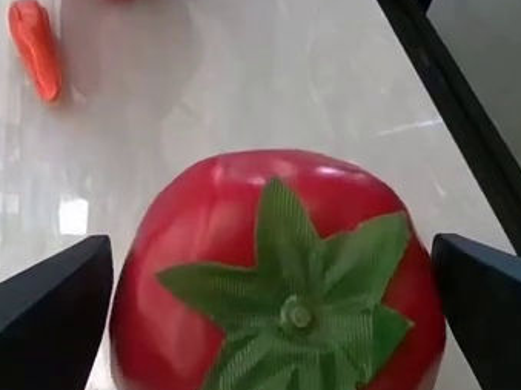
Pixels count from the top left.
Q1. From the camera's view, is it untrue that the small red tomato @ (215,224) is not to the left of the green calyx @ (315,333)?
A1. yes

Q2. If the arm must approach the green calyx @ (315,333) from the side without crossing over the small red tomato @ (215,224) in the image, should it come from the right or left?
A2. right

